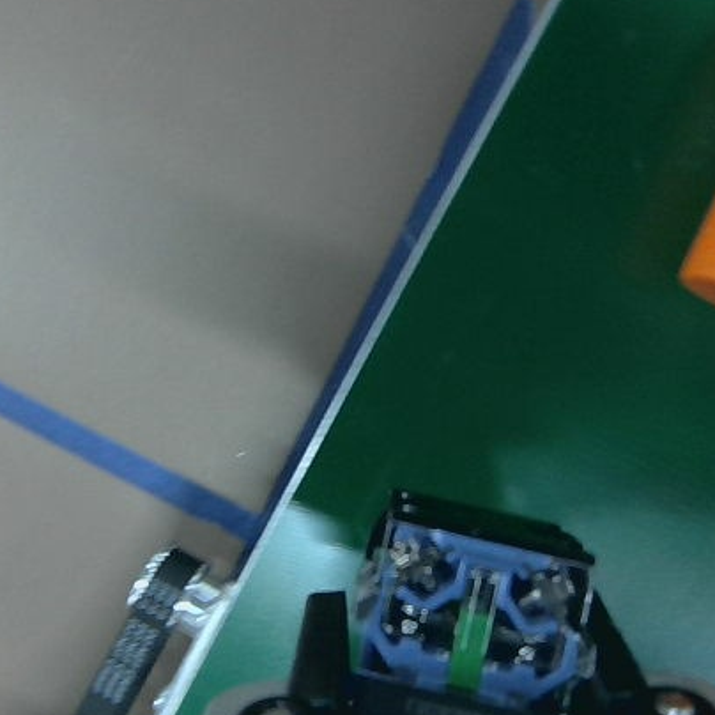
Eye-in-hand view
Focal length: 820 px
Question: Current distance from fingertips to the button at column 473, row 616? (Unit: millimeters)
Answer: The gap is 26 millimeters.

